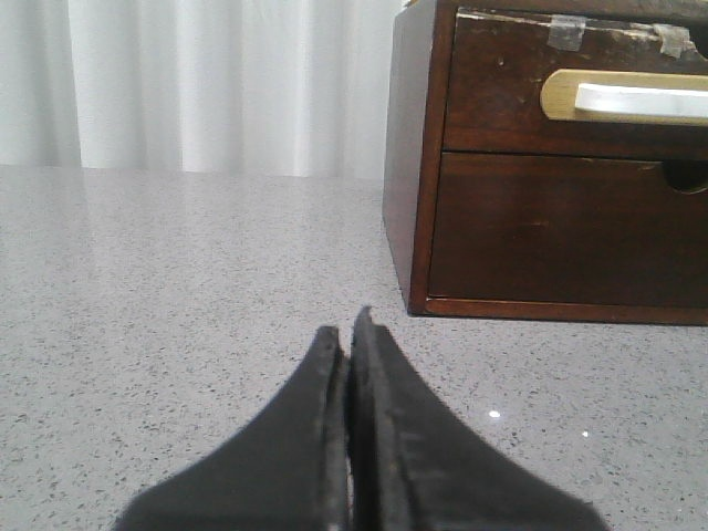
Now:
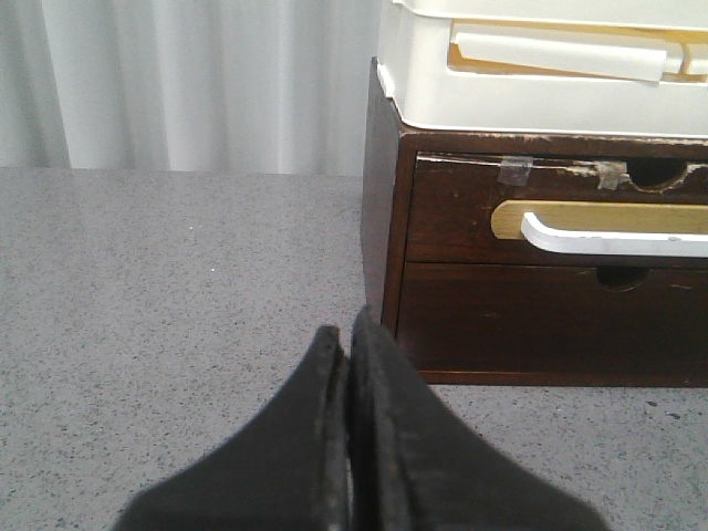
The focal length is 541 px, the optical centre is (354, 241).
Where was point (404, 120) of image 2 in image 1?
out of view
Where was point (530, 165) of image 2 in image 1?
[583, 26]
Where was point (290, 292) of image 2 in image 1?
[306, 252]
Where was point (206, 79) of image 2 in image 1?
[225, 76]
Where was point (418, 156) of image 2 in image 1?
[458, 13]
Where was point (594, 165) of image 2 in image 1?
[654, 29]
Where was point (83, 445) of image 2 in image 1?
[58, 355]
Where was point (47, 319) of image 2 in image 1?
[35, 263]
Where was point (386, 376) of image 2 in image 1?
on the gripper
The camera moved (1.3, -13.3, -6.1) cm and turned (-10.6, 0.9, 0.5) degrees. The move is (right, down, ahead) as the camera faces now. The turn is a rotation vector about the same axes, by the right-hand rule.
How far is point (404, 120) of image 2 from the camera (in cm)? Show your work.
Match in image 1: out of view, so can't triangulate
Estimated depth ≈ 35.3 cm
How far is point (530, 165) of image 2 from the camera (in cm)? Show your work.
Match in image 1: (583, 26)
Lens distortion: small
Corrected for the turn = (583, 26) rotated by (10.6, -0.9, -0.5) degrees = (593, -101)
Parallax in y = -101 - 165 = -266 px
Pixels from centre = -101 - 241 = -342 px
Depth = (focal length · move down - pixels from centre · move ahead) / parallax = (541 · (-13.3) - (-342) · (-6.1)) / (-266) = (-7195.3 - 2086.2) / (-266) = -9281.5 / (-266) = 34.9 cm
